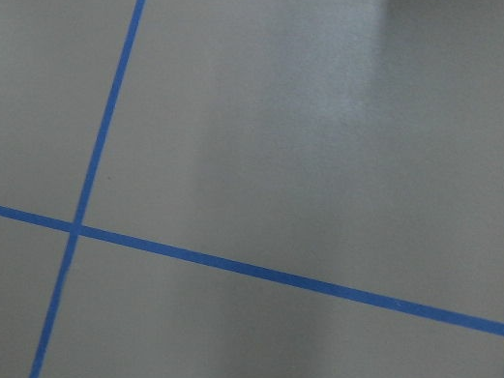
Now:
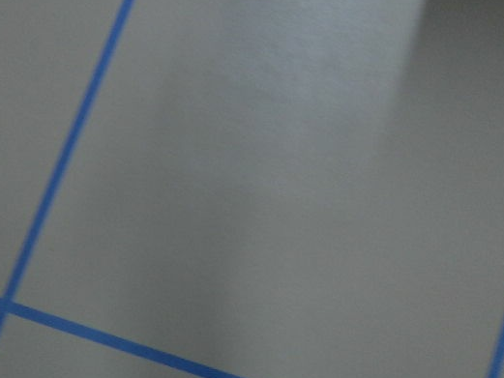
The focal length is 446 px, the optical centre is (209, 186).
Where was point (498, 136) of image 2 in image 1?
out of view
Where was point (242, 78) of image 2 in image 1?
[360, 62]
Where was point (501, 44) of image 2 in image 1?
out of view
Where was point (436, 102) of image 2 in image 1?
out of view
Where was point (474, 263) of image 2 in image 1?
out of view
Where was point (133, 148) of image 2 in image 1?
[267, 134]
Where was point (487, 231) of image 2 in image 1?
out of view
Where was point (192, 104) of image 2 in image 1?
[315, 90]
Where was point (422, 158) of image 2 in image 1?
out of view
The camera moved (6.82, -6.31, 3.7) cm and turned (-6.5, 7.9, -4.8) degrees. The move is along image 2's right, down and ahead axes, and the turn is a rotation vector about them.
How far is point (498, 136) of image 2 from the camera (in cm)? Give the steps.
In image 1: out of view, so can't triangulate
Depth ≈ 38.4 cm
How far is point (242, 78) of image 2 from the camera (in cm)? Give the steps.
In image 1: (360, 62)
Lens distortion: small
Without the rotation = (360, 62) rotated by (6.5, -7.9, 4.8) degrees = (310, 22)
Shift in x = 310 - 242 = 68 px
Pixels from centre = 310 - 209 = 101 px
Depth = (focal length * move right - pixels from centre * move ahead) / shift = (446 * 6.82 - 101 * 3.7) / 68 = (3041.72 - 373.7) / 68 = 2668.02 / 68 = 39.2 cm
